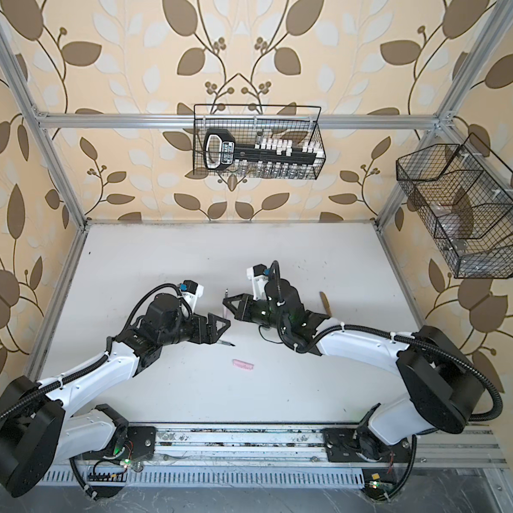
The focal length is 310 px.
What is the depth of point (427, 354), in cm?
50.2
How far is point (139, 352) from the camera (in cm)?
62.2
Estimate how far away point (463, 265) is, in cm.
65.7
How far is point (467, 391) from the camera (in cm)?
44.8
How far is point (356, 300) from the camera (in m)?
1.001
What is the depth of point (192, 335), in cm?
73.7
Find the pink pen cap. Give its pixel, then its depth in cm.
(239, 363), 87.6 cm
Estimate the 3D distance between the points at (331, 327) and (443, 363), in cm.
17.3
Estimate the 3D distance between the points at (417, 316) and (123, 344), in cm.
93.5
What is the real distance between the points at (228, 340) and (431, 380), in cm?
54.7
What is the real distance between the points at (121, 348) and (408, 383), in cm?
48.2
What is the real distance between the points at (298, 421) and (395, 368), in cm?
39.6
